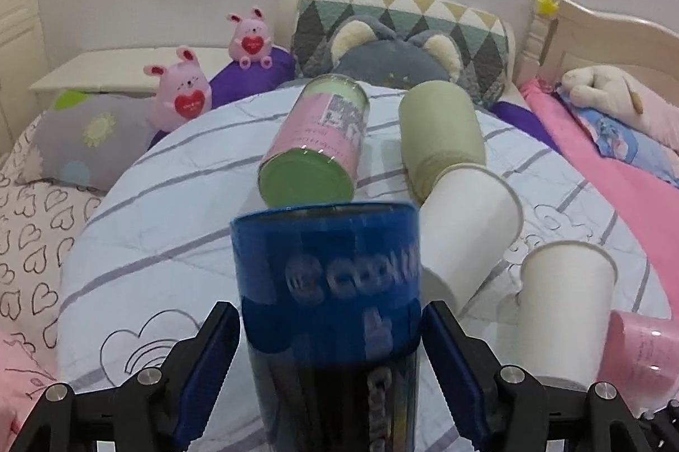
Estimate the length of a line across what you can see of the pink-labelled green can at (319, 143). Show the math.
Actual size ~ 5.9 cm
Edge pixels: (276, 135), (361, 151)
Apparent size = sqrt((361 - 276)**2 + (151 - 135)**2) = 86 px
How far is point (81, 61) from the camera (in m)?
1.121
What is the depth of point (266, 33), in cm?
78.8
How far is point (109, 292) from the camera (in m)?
0.183
